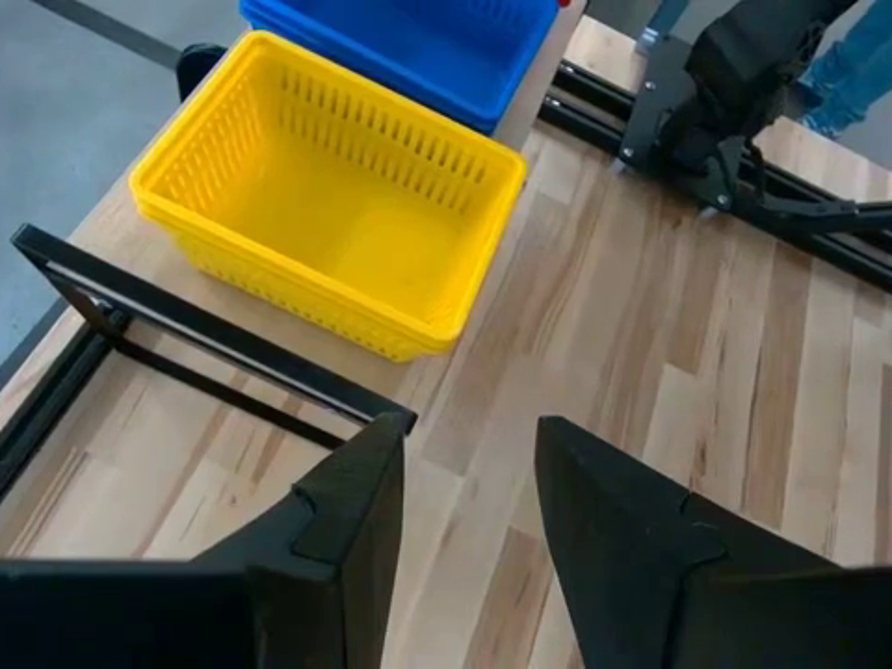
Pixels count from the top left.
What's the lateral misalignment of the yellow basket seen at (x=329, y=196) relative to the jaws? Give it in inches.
left by 2.6 in
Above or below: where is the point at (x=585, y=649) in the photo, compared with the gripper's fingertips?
below
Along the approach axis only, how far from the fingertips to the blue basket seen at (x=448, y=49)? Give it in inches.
approximately 13.6 in
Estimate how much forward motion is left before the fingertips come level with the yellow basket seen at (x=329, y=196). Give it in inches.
approximately 9.9 in
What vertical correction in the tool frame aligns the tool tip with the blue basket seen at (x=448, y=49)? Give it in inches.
up by 4.0 in
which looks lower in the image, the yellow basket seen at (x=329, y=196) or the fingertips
the fingertips
